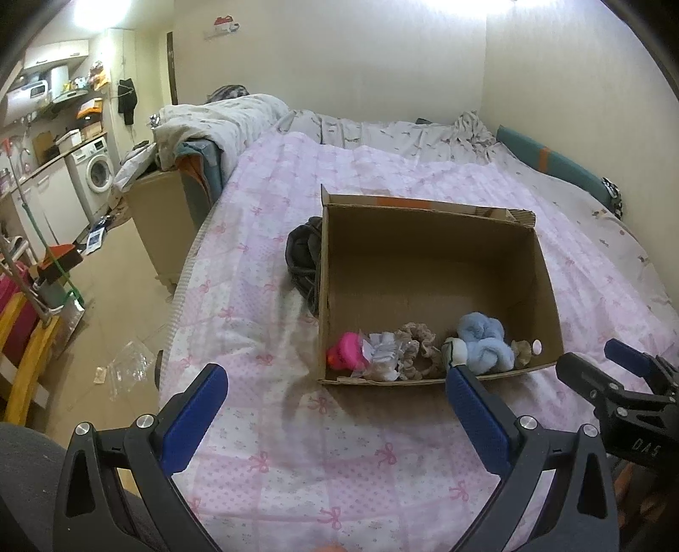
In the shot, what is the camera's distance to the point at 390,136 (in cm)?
104.0

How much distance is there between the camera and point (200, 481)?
7.03 inches

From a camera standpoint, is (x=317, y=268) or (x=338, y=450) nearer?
(x=338, y=450)

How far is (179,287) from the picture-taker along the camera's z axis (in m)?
0.403

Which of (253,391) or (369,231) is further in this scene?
(369,231)

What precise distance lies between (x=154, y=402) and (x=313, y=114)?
55.96 inches

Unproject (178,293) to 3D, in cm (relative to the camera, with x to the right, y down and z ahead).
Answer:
(-27.5, 0.7, 39.6)

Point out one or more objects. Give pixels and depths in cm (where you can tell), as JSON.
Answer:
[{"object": "washer", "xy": [100, 173]}, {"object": "grey sheet", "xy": [382, 132], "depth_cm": 105.4}]

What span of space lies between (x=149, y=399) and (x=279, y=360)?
2.641ft

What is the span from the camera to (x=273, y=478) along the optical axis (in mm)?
200

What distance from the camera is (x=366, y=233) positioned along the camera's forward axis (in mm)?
315

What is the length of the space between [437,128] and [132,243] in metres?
2.122

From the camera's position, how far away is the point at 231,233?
1.448 ft

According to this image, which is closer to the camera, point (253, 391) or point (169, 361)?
point (253, 391)

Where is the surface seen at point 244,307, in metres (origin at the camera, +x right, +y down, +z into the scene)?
(-0.128, 0.026, 0.346)

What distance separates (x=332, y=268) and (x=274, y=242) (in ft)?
0.554

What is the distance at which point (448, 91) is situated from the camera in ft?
4.201

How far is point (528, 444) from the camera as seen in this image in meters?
0.050
